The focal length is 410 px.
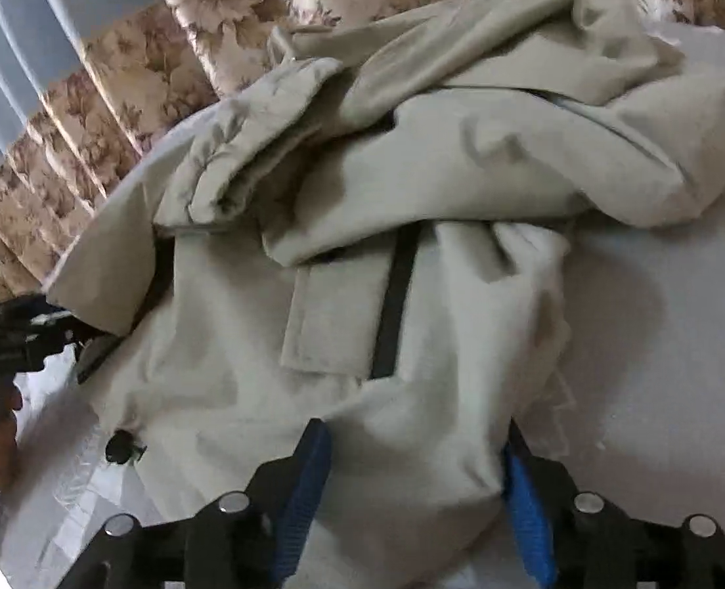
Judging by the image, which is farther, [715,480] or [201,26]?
[201,26]

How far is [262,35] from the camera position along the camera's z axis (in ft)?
1.956

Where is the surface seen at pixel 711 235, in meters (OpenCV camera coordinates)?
(0.141, -0.028, 0.120)

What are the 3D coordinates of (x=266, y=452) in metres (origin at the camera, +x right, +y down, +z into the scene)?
(-0.032, 0.050, 0.123)

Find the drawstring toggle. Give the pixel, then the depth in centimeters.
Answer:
(121, 447), 15.3 centimeters

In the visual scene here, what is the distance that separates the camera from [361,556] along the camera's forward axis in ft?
0.301

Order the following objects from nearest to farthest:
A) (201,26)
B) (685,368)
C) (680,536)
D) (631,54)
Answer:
1. (680,536)
2. (685,368)
3. (631,54)
4. (201,26)

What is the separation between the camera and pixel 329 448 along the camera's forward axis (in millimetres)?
110

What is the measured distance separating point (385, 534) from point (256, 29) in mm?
745

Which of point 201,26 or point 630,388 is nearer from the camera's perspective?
point 630,388

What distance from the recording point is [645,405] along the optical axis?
0.310 ft

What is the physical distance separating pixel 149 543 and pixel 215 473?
56mm

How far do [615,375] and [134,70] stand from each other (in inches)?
32.61

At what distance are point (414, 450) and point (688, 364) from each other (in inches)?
3.58

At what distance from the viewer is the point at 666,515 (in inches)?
2.84

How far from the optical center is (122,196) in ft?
0.656

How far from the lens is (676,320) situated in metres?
0.106

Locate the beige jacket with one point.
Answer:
(406, 255)

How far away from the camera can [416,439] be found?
0.350 ft
